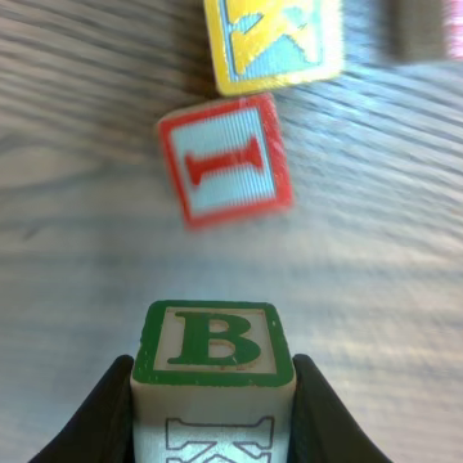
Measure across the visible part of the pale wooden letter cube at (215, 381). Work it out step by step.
True span ≈ 3.0 cm
Endpoints: (131, 381), (295, 381)
Span in the image = 295 - 131 = 164 px
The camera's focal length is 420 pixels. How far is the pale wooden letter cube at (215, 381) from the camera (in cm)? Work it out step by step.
Depth = focal length × true span / span in the image = 420 × 3.0 / 164 = 7.7 cm
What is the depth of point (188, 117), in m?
0.106
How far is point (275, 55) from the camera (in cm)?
9.8
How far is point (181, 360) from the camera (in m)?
0.083
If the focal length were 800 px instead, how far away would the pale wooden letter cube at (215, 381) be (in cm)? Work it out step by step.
Depth = focal length × true span / span in the image = 800 × 3.0 / 164 = 14.6 cm
